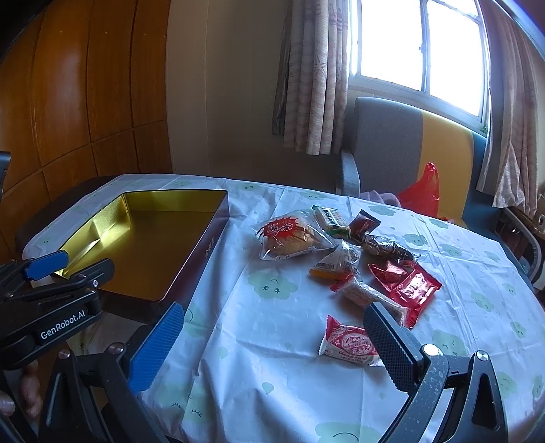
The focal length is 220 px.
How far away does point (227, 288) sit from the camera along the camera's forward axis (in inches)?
10.17

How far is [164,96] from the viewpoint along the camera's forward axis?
1452 millimetres

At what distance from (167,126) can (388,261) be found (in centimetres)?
194.9

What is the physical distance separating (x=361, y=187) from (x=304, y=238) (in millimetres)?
909

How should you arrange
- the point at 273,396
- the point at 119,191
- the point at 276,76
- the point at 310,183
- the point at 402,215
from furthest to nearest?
the point at 310,183 → the point at 276,76 → the point at 119,191 → the point at 402,215 → the point at 273,396

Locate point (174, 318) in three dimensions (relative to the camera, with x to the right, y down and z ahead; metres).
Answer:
(-0.051, 0.049, 0.094)

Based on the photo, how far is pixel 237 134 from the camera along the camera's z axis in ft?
4.90

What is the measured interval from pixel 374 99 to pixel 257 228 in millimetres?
1060

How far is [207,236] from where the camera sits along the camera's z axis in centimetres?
29.6

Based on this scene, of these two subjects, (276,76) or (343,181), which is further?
(276,76)

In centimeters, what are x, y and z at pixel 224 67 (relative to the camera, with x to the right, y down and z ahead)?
(-34.4, -114.0, 124.8)

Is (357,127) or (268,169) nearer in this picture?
(357,127)

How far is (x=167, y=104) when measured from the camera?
1.51 meters

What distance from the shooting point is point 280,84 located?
1.18 meters

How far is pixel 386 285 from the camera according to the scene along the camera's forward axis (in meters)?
0.27

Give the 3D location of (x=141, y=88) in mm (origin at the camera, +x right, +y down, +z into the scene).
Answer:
(-992, -1053, 1189)

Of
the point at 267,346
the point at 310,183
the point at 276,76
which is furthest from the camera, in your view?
the point at 310,183

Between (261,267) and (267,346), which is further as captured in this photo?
(261,267)

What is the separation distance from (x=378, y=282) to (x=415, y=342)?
0.801 ft

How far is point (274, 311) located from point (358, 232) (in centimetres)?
22.3

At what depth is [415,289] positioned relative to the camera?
10.13 inches

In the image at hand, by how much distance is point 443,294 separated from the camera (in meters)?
0.26

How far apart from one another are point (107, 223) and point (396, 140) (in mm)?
1251
